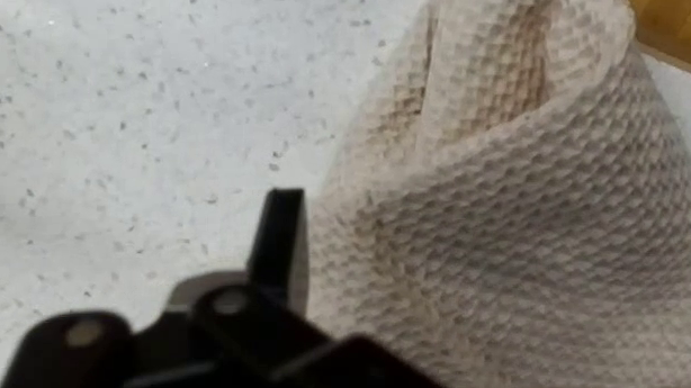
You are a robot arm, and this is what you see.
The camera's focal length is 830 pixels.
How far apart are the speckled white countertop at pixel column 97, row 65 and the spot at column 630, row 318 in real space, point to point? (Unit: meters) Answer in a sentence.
The straight-line distance between the speckled white countertop at pixel column 97, row 65 and the spot at column 630, row 318 is 0.181 meters.
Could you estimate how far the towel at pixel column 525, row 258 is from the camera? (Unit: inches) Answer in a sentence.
From the lens, the towel at pixel column 525, row 258 is about 9.5 inches away.
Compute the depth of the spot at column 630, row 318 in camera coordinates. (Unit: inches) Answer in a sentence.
The camera is separated from the spot at column 630, row 318 by 10.0 inches.
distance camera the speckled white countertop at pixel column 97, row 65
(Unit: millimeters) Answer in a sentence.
Measured from the camera, the speckled white countertop at pixel column 97, row 65 is 254 millimeters away.
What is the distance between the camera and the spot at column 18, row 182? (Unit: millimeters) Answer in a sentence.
The z-distance from the camera to the spot at column 18, row 182 is 270 millimeters.
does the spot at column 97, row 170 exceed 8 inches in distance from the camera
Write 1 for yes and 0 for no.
1
